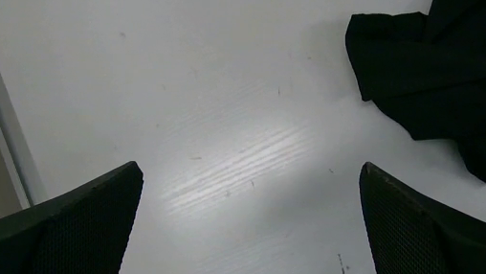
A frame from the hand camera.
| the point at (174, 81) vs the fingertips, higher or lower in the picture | higher |
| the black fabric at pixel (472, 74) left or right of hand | right |
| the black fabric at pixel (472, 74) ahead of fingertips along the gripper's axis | 18.7 cm |
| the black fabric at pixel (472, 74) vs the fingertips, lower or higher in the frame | higher |
